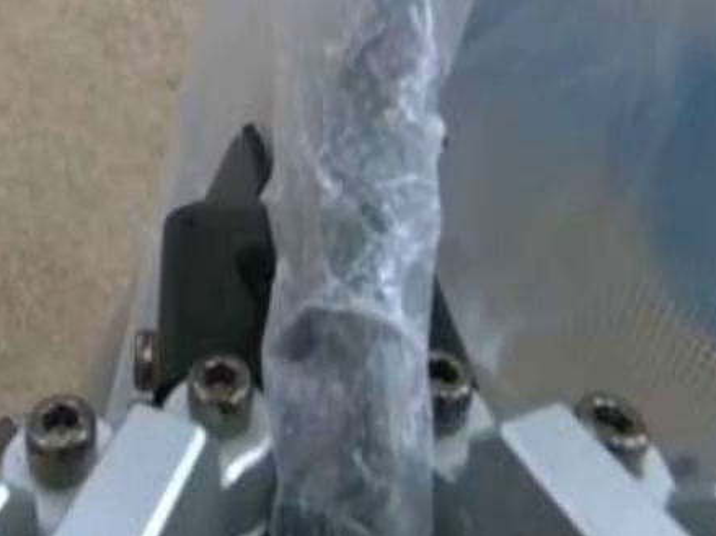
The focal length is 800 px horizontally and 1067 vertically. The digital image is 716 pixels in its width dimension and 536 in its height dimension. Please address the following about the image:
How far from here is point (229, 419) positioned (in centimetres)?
10.0

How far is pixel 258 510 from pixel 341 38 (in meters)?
0.047

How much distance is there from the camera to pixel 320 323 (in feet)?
0.330

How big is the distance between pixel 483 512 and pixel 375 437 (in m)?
0.014

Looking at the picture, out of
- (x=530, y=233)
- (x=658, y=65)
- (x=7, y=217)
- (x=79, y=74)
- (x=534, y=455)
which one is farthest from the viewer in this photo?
(x=79, y=74)

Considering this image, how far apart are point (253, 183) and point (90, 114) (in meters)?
0.376

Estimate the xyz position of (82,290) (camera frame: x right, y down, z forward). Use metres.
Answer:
(-0.156, 0.010, 0.432)

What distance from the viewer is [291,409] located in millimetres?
101

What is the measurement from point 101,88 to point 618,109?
0.358 meters

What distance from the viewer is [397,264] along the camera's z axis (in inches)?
4.02

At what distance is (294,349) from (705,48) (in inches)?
5.37

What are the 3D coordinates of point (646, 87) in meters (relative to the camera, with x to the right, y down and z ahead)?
(0.068, -0.033, 0.203)

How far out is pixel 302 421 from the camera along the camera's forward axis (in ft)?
0.329

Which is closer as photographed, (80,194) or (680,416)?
(680,416)

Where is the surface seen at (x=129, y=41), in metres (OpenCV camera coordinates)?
(-0.150, -0.113, 0.499)

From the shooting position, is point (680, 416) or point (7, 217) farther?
point (7, 217)

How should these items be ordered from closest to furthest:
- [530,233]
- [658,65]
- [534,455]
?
[534,455], [658,65], [530,233]

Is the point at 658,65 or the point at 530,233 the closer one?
the point at 658,65

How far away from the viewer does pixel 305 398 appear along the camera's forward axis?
0.329 feet

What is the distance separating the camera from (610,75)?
200 mm

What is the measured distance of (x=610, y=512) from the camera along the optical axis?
0.279 feet

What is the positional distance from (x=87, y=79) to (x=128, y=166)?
53 mm

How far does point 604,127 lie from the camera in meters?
0.209
